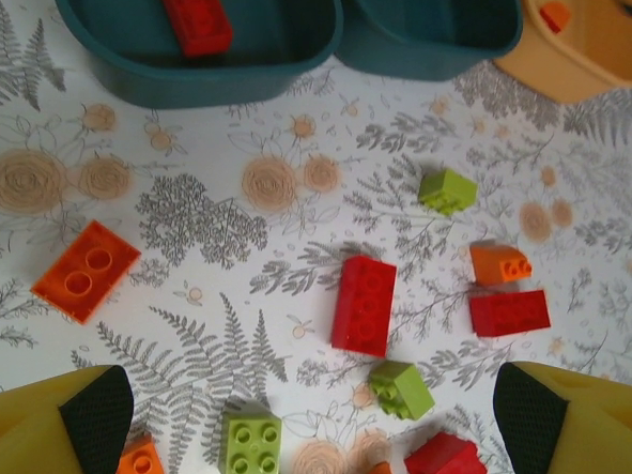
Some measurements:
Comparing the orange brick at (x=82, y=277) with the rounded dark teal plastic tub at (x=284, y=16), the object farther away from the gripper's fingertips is the rounded dark teal plastic tub.
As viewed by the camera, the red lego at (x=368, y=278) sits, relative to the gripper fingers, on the right.
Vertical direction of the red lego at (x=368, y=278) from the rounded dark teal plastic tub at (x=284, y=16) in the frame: down
